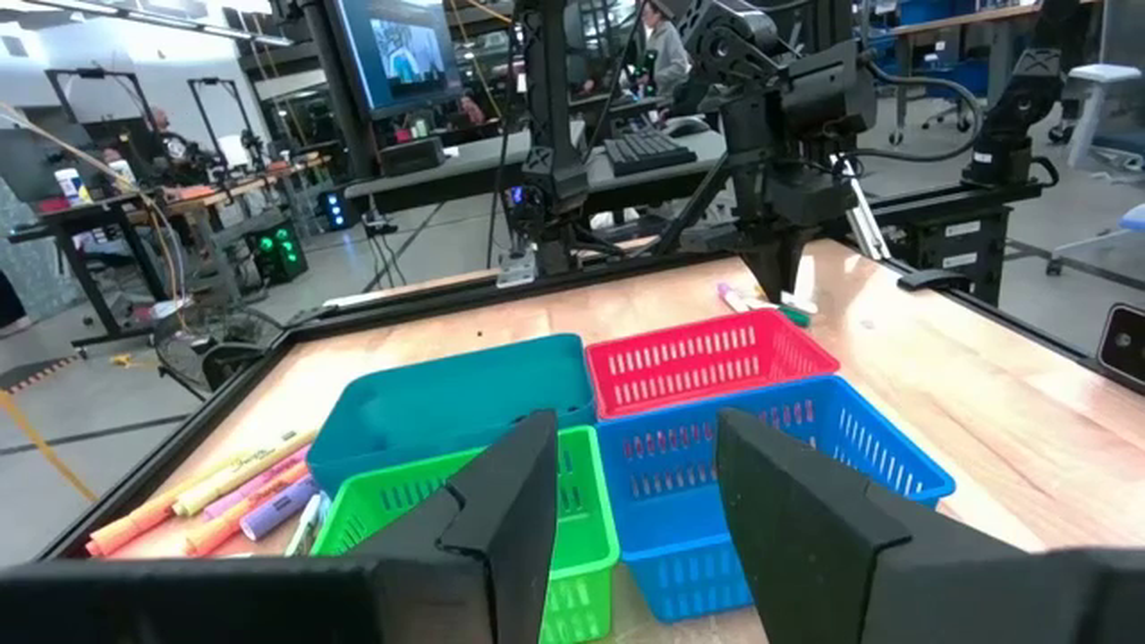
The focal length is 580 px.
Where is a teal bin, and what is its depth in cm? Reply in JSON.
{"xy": [426, 410], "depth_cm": 46.3}
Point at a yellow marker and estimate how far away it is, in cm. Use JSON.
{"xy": [272, 453], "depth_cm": 46.5}
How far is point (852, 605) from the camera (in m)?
0.063
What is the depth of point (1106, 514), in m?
0.288
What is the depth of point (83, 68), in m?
3.464
